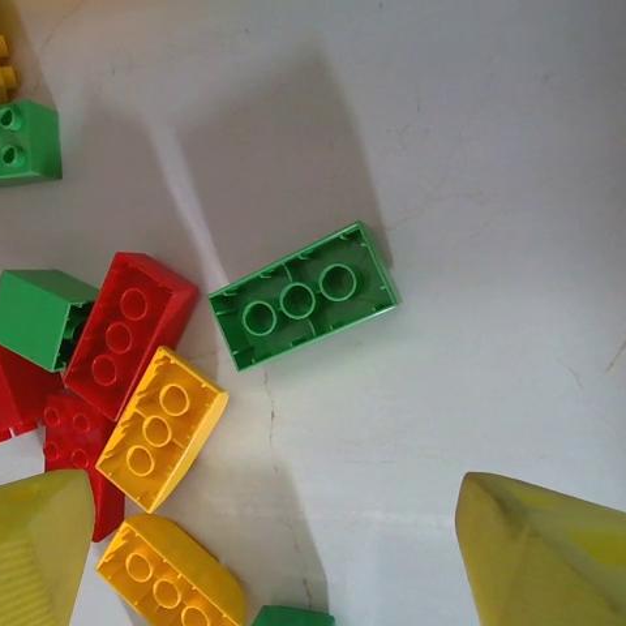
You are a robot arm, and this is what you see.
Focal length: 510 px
If a push sent the green lego at (43, 305) sliding away from the green brick at (327, 287), which direction would it head from the camera's viewpoint, left or right?
left
If a pan meant to centre the green lego at (43, 305) went the wrong way, which edge of the view would the green lego at (43, 305) drift toward, left or right?
left
